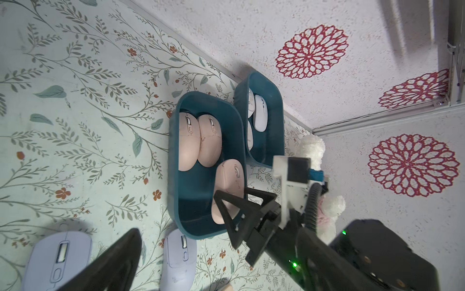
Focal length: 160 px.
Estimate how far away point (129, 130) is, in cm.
28.8
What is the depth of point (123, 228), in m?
0.255
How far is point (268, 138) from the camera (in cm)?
51.5
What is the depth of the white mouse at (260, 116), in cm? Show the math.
True size ~ 10.8 cm
Edge pixels: (260, 96), (260, 131)
Size in the image = 131 - 96 = 35 px
Depth = focal length * true size / size in the image = 160 * 10.8 / 35 = 49.4 cm
